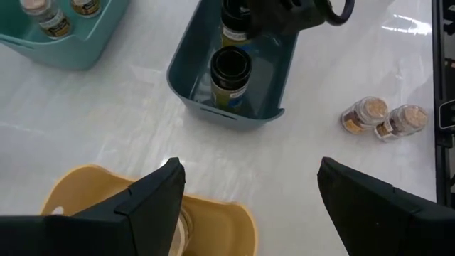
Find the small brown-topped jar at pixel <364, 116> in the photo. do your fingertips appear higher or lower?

lower

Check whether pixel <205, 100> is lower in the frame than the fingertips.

no

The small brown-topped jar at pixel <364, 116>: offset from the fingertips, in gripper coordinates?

right by 17.2 cm, then down by 3.3 cm, then forward by 20.2 cm

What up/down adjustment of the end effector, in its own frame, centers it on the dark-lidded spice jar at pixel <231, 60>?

up by 4.2 cm

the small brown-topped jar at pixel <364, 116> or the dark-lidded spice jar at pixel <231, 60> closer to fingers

the dark-lidded spice jar

